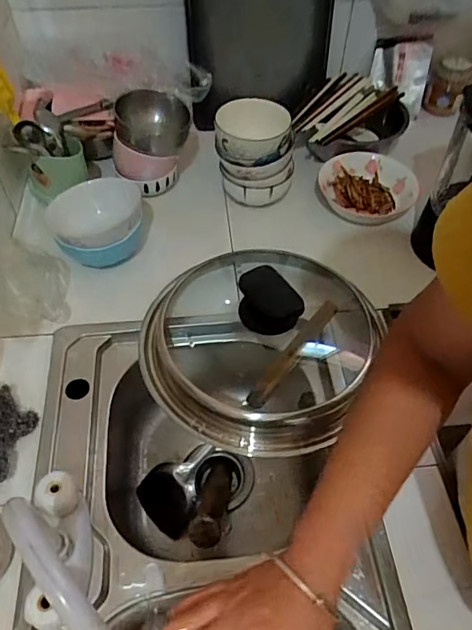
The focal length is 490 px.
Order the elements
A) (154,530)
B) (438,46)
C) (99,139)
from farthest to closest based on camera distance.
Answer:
(438,46), (99,139), (154,530)

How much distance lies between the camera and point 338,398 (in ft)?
1.96

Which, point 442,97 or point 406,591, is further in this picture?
point 442,97

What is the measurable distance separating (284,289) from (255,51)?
0.68m

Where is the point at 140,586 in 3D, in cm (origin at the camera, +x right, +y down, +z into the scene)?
(-10.4, 29.3, 53.1)

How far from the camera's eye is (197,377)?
31.75 inches

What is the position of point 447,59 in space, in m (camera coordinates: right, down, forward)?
(0.441, -0.533, 1.023)

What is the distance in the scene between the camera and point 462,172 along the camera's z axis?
2.556ft

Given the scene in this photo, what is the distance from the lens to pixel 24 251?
665 millimetres

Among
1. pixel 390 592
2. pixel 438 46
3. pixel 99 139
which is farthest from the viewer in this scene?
pixel 438 46

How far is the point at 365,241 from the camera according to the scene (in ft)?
2.72

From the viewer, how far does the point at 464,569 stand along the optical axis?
53.2cm

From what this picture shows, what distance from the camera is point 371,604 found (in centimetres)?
51.3

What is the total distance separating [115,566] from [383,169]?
76.4 cm

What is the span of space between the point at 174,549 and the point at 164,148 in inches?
24.32

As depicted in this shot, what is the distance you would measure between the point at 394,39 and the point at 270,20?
266mm

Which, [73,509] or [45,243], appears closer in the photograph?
[73,509]

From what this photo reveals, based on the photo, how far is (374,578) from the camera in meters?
0.53

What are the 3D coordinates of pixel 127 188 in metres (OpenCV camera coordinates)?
(-0.175, -0.203, 0.791)

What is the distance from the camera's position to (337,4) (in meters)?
0.90

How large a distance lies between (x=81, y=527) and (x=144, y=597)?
0.334 ft

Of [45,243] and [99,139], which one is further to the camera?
[99,139]

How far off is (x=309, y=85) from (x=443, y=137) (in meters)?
0.29
